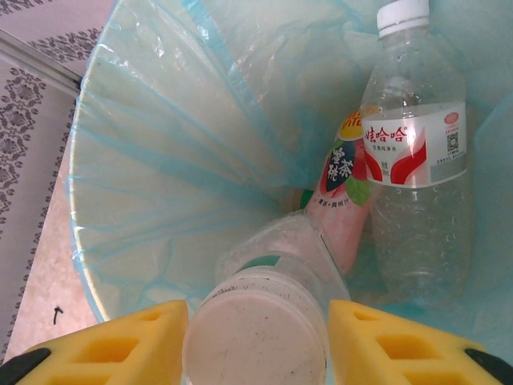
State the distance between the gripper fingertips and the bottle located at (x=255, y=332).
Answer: 0.017 metres.
